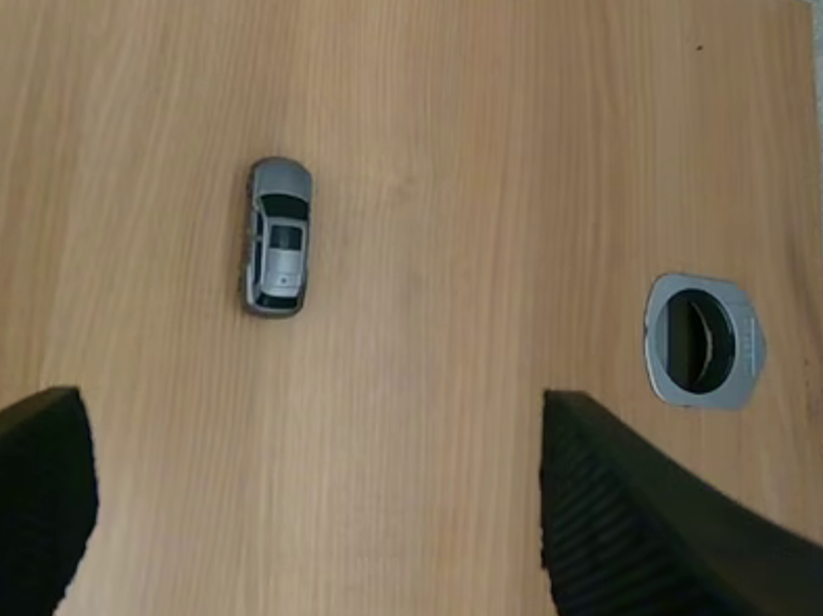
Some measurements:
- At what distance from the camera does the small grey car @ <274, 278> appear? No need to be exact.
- About 0.33 m.
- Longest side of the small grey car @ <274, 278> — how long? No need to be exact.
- About 0.07 m.
